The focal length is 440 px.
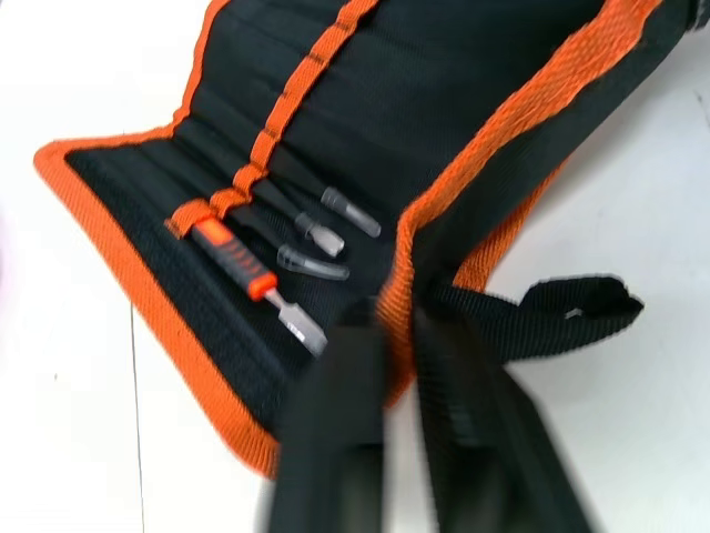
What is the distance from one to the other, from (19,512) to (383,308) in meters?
0.233

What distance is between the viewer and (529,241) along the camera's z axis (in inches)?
4.75

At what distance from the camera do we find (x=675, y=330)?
98 mm

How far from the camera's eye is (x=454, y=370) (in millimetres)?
67

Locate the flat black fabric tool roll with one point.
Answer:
(443,123)

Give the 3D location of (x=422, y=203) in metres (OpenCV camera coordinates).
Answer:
(0.015, -0.013, 0.096)

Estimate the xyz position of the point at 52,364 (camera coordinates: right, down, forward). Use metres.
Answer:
(-0.154, 0.051, 0.222)

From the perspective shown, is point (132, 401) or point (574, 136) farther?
point (132, 401)

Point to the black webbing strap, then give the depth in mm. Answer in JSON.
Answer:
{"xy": [554, 315], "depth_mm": 97}

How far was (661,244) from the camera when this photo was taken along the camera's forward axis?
104 millimetres

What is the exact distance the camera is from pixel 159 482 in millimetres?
168

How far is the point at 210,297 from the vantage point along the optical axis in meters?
0.141

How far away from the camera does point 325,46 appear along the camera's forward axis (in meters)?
0.165

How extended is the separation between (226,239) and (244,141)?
0.046 m

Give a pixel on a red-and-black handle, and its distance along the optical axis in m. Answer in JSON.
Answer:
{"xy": [239, 261], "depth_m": 0.147}

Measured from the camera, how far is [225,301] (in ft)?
0.455

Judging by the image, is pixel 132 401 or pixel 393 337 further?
pixel 132 401

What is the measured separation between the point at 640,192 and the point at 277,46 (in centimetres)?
14.1

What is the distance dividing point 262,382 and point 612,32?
12.0 cm
